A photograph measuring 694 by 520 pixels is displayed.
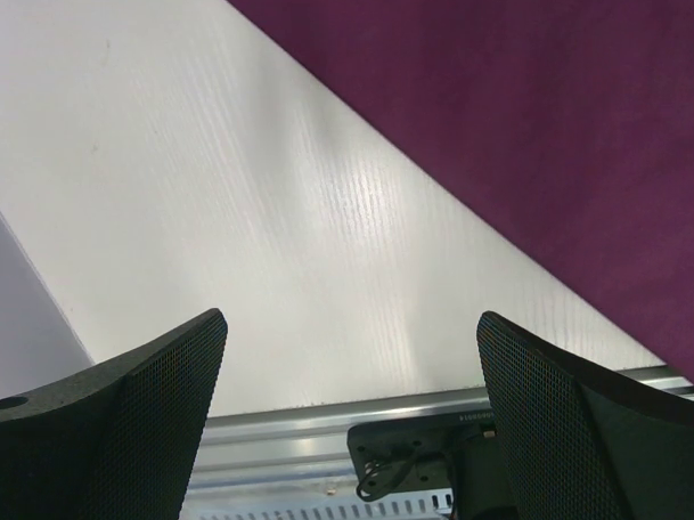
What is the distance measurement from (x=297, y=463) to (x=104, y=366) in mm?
290

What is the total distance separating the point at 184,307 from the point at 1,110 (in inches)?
5.57

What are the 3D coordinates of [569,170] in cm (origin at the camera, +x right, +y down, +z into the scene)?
(11.4, -4.6, 22.4)

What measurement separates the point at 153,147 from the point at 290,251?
0.299 ft

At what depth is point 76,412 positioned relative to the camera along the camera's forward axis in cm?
7.2

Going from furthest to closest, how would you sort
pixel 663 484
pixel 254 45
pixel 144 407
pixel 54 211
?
pixel 54 211 > pixel 254 45 > pixel 144 407 > pixel 663 484

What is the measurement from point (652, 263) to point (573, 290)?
4.4 cm

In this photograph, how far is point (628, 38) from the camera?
19.3 centimetres

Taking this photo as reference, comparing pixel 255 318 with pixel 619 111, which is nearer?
pixel 619 111

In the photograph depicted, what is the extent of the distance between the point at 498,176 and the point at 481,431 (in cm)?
17.5

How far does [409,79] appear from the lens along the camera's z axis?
0.209 meters

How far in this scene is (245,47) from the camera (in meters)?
0.207

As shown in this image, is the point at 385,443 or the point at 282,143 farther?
the point at 385,443

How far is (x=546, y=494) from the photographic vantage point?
0.097m

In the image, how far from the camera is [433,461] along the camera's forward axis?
1.088 ft

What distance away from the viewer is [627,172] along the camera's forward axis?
0.730ft

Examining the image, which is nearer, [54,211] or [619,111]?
[619,111]

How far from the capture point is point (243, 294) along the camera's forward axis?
27.7cm

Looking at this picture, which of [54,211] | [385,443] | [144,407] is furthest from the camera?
[385,443]

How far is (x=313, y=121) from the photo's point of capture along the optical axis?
22.2 centimetres

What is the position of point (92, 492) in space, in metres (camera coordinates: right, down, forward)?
(-0.044, 0.040, 0.076)

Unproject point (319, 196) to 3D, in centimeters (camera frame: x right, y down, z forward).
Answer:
(-1.5, -3.4, 24.1)

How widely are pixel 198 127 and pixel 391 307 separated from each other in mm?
149
